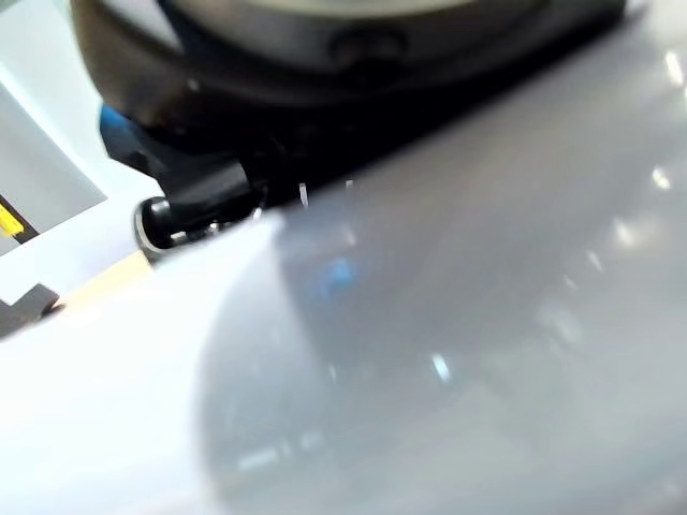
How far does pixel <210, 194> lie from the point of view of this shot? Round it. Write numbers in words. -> nine centimetres
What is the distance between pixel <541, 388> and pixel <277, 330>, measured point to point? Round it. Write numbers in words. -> four centimetres
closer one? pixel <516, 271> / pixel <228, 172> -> pixel <516, 271>
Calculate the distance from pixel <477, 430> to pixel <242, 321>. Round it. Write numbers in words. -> four centimetres
